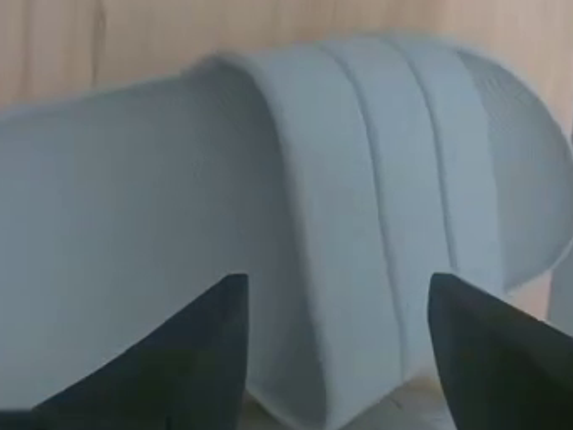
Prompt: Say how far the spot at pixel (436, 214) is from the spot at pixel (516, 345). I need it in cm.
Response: 6.4 cm

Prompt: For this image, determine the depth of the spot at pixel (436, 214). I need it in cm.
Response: 13.5 cm

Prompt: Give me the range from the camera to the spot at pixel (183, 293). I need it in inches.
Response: 5.4 in

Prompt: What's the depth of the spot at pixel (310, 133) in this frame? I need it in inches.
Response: 4.7 in

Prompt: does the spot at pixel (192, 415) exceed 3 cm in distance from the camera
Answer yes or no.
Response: Yes

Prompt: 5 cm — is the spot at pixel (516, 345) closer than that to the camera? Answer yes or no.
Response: No

